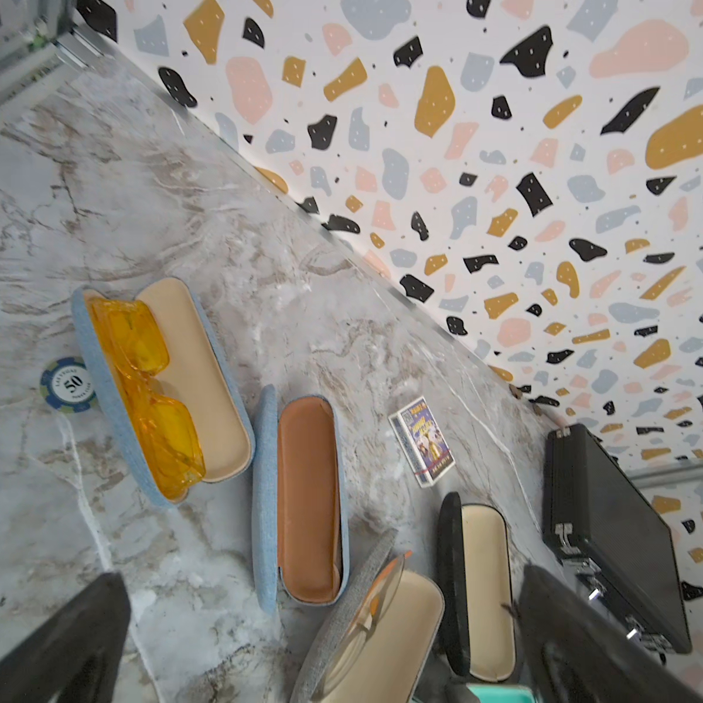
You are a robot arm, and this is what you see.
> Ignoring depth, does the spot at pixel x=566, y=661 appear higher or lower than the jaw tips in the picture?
lower
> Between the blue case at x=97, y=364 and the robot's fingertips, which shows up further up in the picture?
the blue case at x=97, y=364
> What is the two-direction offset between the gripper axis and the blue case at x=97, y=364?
145 millimetres to the left, 27 millimetres down
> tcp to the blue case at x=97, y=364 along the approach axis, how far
165 millimetres
